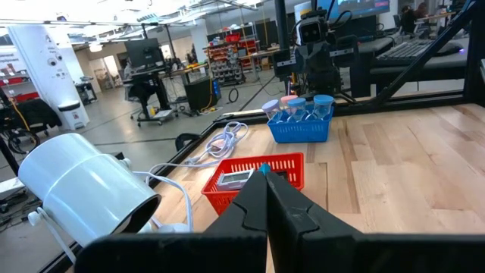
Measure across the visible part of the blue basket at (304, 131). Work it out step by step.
Real size ≈ 13.6 cm
Edges: (273, 136), (329, 124)
Size in pixels = √((329 − 273)² + (136 − 124)²) = 57 px
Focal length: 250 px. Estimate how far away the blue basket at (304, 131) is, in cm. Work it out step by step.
Distance = focal length × real size ÷ size in pixels = 250 × 13.6 ÷ 57 = 59.6 cm
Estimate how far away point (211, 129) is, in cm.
81.6
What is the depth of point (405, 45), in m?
1.109
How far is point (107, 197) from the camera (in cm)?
29.4
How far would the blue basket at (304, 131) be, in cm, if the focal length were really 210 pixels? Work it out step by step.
Distance = focal length × real size ÷ size in pixels = 210 × 13.6 ÷ 57 = 50.1 cm
